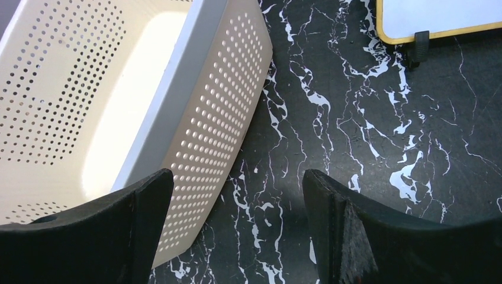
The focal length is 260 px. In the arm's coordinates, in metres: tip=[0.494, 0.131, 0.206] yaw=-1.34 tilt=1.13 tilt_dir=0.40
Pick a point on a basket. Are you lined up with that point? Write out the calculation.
Basket: at (133, 76)
Going straight down, the gripper lands at: (291, 188)
Error right in the picture ≈ -0.248 m
Error up in the picture ≈ 0.187 m
Picture right, in the arm's axes = (cos(yaw), sin(yaw)) = (cos(-1.34), sin(-1.34)) = (0.229, -0.973)
Picture up, in the arm's axes = (-sin(yaw), cos(yaw)) = (0.973, 0.229)
Move = error right × picture right + error up × picture up = -0.248 × (0.229, -0.973) + 0.187 × (0.973, 0.229) = (0.125, 0.284) m
New position = tip + move = (0.494, 0.131) + (0.125, 0.284) = (0.619, 0.415) m
Distance to move = √(0.125² + 0.284²) = 0.310 m
Lined up (within 0.02 m)? 0.310 ≥ 0.02, so no
